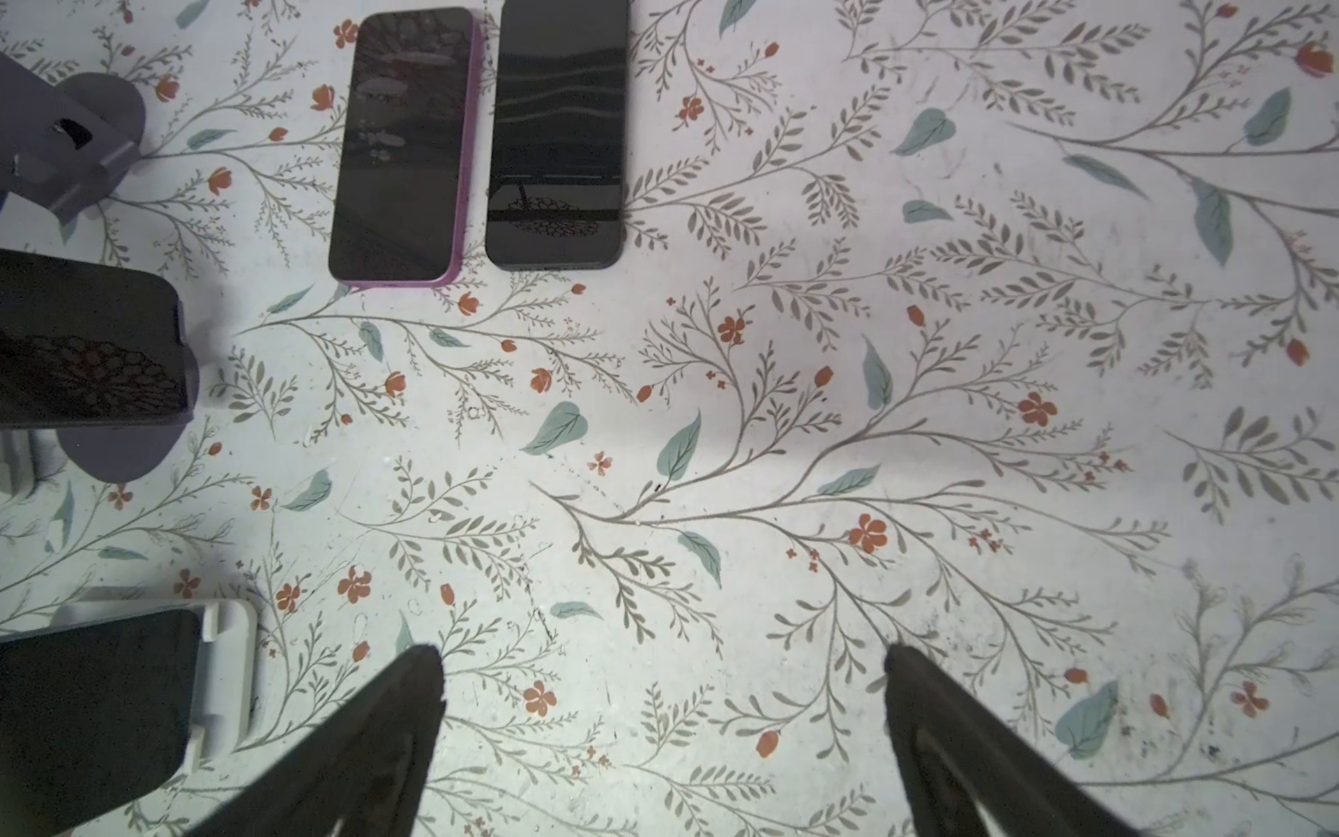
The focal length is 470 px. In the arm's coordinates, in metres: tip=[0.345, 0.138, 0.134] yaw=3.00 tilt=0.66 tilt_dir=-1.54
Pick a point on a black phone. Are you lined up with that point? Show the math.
Black phone: at (560, 114)
Where the gripper would land if it went straight down: (695, 575)
Error right in the image ≈ -0.066 m
Error up in the image ≈ 0.216 m
Image right, in the arm's axes = (cos(yaw), sin(yaw)) = (cos(3.00), sin(3.00)) = (-0.990, 0.141)
Image up, in the arm's axes = (-sin(yaw), cos(yaw)) = (-0.141, -0.990)
Move = error right · image right + error up · image up = -0.066 · (-0.990, 0.141) + 0.216 · (-0.141, -0.990) = (0.035, -0.223) m
Goal = tip + move = (0.345, 0.138) + (0.035, -0.223) = (0.380, -0.085) m
Distance to move = √(0.035² + (-0.223)²) = 0.226 m
Lined up (within 0.02 m)? 0.226 ≥ 0.02, so no
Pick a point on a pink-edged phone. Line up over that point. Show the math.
Pink-edged phone: at (402, 193)
Where the gripper would land if it went straight down: (695, 575)
Error right in the image ≈ -0.150 m
Error up in the image ≈ 0.180 m
Image right, in the arm's axes = (cos(yaw), sin(yaw)) = (cos(3.00), sin(3.00)) = (-0.990, 0.141)
Image up, in the arm's axes = (-sin(yaw), cos(yaw)) = (-0.141, -0.990)
Move = error right · image right + error up · image up = -0.150 · (-0.990, 0.141) + 0.180 · (-0.141, -0.990) = (0.123, -0.199) m
Goal = tip + move = (0.345, 0.138) + (0.123, -0.199) = (0.468, -0.061) m
Distance to move = √(0.123² + (-0.199)²) = 0.234 m
Lined up already (within 0.02 m)? 0.234 ≥ 0.02, so no
